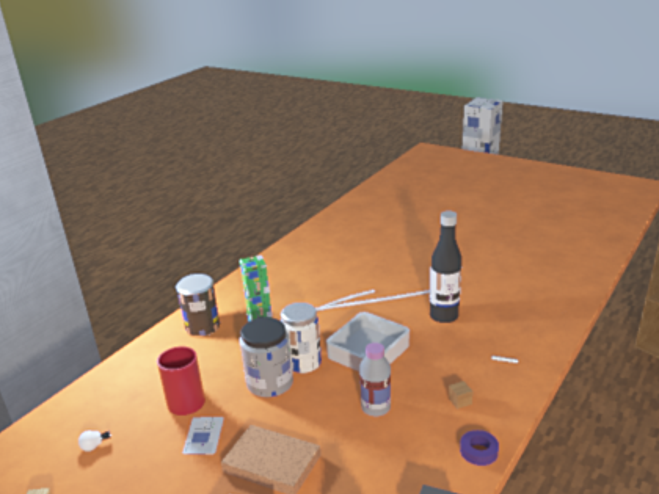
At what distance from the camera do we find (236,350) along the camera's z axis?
1338 millimetres

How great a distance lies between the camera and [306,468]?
1.03 metres

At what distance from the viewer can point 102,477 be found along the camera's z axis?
1055 millimetres

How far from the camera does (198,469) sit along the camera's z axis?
106.1cm

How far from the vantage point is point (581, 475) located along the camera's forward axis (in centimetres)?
205.2

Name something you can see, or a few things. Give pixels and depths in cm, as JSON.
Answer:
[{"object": "bottle", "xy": [446, 273], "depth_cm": 133.1}]

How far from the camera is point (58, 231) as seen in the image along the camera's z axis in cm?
196.7

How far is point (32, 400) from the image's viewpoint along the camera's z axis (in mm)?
2005

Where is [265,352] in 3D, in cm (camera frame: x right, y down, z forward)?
(-11.0, 18.2, 115.5)

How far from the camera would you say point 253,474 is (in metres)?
1.02
